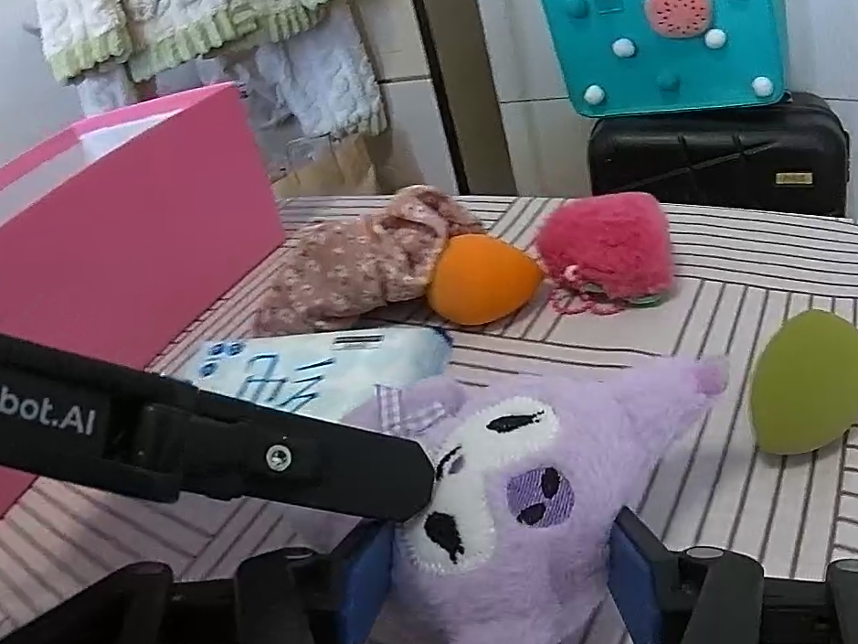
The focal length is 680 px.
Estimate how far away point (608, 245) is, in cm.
28.3
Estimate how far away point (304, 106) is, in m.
1.265
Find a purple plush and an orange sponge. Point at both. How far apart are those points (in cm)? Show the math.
Purple plush: at (500, 565), depth ≈ 13.2 cm
Orange sponge: at (484, 276), depth ≈ 28.6 cm
Difference across the image ≈ 7.9 cm
Depth difference = 28.6 - 13.2 = 15.4 cm
Total distance = √(difference across the image² + depth difference²) = √(7.9² + 15.4²) = 17.3 cm
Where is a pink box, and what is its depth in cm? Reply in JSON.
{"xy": [99, 242], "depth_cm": 29.7}
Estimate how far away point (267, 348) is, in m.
0.292
